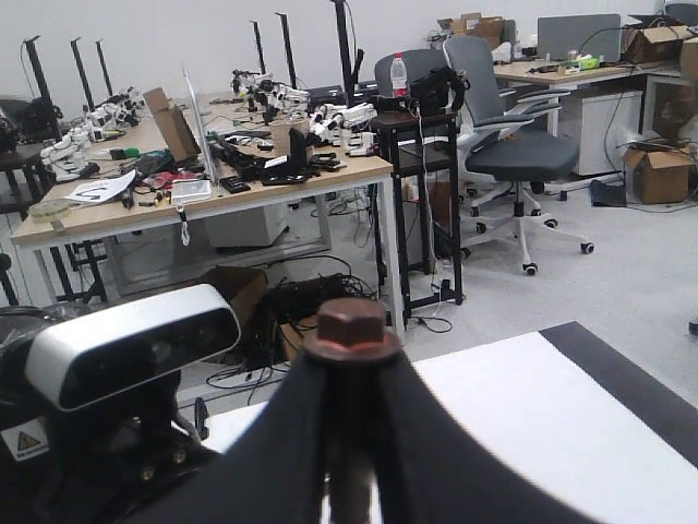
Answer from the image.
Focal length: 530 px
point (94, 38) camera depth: 3.72 m
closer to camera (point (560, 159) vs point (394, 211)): point (394, 211)
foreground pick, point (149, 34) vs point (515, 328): point (515, 328)
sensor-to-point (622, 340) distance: 1.96 m
